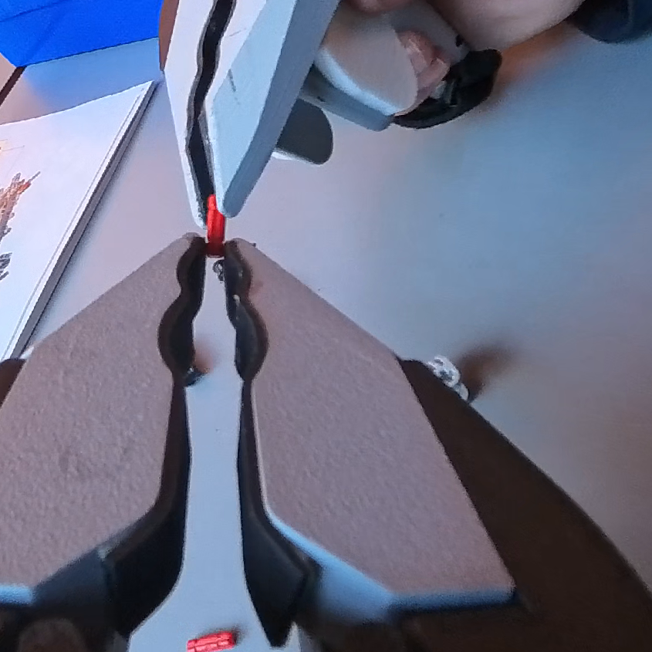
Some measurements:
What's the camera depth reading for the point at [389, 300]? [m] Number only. 0.240
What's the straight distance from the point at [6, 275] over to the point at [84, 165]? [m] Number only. 0.092
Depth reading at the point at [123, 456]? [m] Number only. 0.076
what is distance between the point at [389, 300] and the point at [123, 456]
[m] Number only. 0.172
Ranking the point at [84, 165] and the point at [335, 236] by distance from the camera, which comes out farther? point at [84, 165]
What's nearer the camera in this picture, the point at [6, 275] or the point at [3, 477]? point at [3, 477]
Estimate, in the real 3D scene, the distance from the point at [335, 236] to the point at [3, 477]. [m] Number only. 0.209
